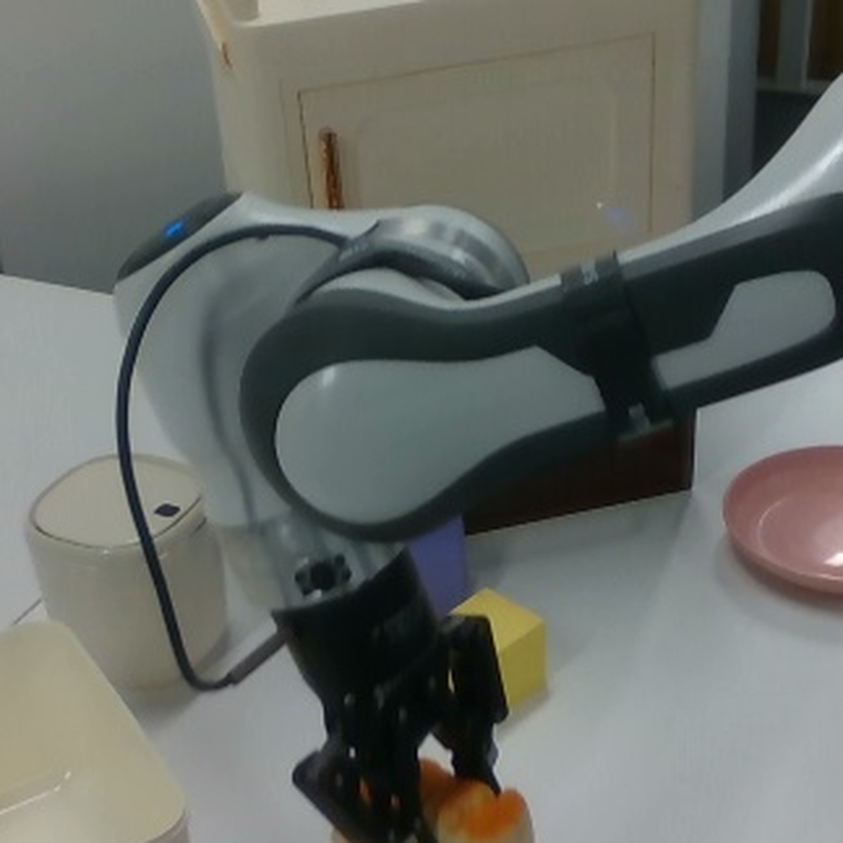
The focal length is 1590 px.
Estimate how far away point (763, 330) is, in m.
0.564
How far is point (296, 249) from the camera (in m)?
0.680
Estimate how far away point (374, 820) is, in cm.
77.0
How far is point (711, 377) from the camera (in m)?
0.574
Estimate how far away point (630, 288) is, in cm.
56.4
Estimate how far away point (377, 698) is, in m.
0.774
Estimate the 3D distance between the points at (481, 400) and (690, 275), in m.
0.086
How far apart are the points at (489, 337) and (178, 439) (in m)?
0.191
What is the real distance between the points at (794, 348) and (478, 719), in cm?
33.1
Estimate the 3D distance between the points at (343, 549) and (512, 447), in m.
0.153
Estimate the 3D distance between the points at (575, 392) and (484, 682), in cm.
28.7
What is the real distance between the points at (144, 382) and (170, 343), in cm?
3.1
